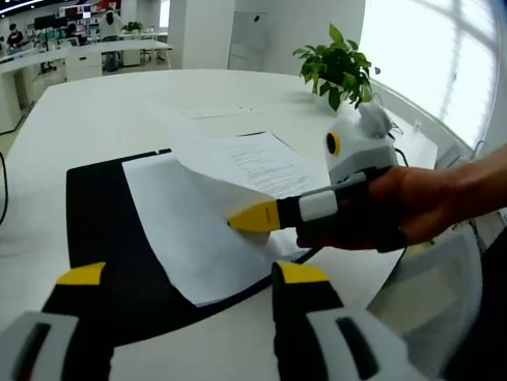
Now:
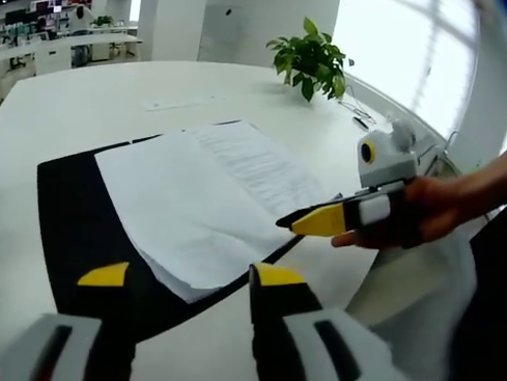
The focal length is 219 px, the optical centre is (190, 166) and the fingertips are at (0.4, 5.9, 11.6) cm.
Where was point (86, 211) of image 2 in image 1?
[111, 215]
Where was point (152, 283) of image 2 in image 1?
[166, 286]
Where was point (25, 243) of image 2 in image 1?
[51, 241]
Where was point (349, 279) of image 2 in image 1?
[369, 281]
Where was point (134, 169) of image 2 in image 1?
[159, 179]
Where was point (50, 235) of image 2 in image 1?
[75, 234]
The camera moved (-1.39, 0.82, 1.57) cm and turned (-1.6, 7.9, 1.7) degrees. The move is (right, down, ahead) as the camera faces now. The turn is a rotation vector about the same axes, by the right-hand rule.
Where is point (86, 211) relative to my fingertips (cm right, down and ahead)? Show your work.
Same point in image 1: (111, 215)
Lens distortion: too large to triangulate
Depth ~ 26.9 cm
Right of the camera ~ -14.2 cm
Down from the camera ~ 6.1 cm
Offset = (right, down, depth) - fingertips = (-14.2, 6.1, 26.9) - (0.4, 5.9, 11.6) = (-14.6, 0.2, 15.3) cm
Is that point where the fingertips would close? no
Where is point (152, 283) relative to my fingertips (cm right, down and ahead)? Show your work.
Same point in image 1: (166, 286)
Lens distortion: too large to triangulate
Depth ~ 20.7 cm
Right of the camera ~ -4.1 cm
Down from the camera ~ 12.6 cm
Offset = (right, down, depth) - fingertips = (-4.1, 12.6, 20.7) - (0.4, 5.9, 11.6) = (-4.5, 6.7, 9.1) cm
Is that point where the fingertips would close? no
